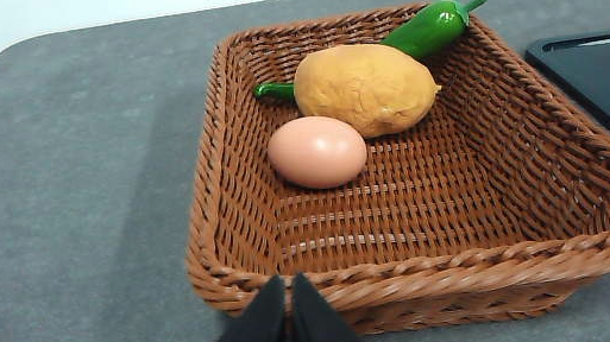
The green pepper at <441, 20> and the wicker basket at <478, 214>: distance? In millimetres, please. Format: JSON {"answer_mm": 151}
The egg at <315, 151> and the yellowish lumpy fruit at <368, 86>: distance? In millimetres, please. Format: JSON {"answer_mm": 59}
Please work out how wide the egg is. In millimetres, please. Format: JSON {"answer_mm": 58}
